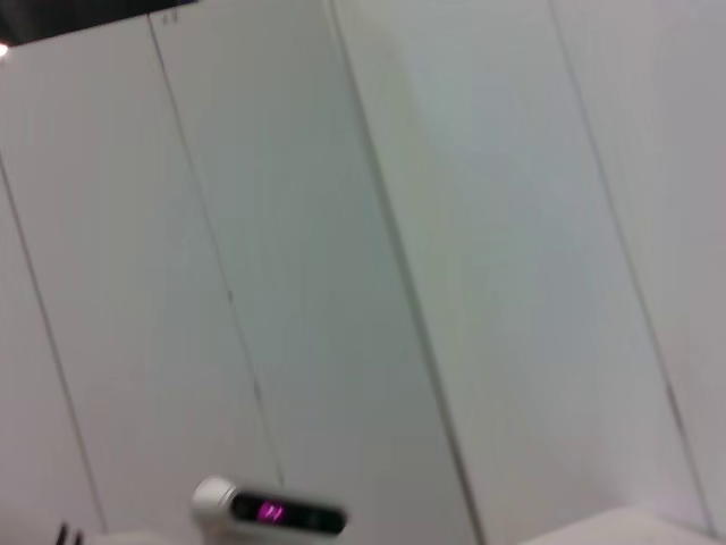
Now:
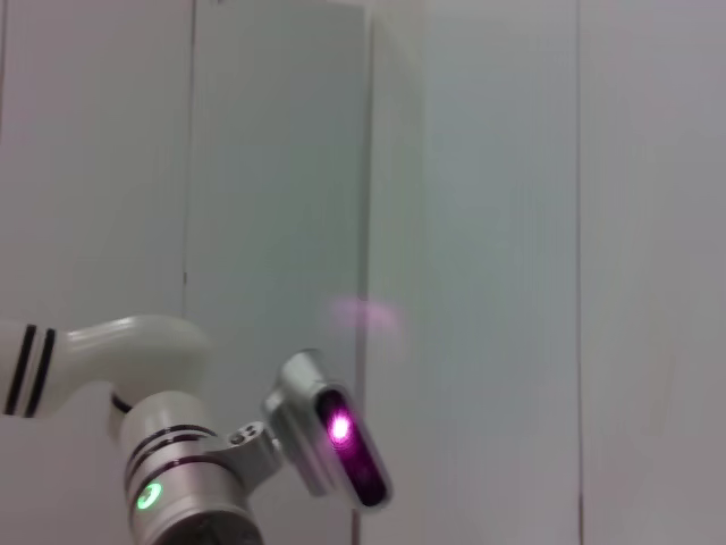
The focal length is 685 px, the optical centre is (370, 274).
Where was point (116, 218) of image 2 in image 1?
[153, 256]
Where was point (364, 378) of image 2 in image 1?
[431, 333]
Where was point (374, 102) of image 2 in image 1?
[357, 65]
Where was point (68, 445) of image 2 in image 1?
[180, 477]
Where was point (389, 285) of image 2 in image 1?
[426, 237]
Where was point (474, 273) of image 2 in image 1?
[502, 199]
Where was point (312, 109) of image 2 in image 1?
[299, 92]
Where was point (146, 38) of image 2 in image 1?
[123, 77]
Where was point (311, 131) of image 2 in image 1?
[305, 113]
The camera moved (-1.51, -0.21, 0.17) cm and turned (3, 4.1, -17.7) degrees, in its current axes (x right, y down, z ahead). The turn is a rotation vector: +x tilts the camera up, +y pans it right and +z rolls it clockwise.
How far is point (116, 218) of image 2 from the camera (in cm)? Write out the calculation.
In image 1: (153, 256)
Lens distortion: small
With the camera's turn undone = (153, 256) rotated by (-3, -4.1, 17.7) degrees = (110, 217)
Shift in x = 110 - 116 = -6 px, too small to triangulate
Depth by eye ≈ 125.6 cm
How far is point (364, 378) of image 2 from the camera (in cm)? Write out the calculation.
In image 1: (431, 333)
Lens distortion: small
With the camera's turn undone = (431, 333) rotated by (-3, -4.1, 17.7) degrees = (356, 377)
Shift in x = 356 - 364 = -8 px, too small to triangulate
Depth by eye ≈ 126.9 cm
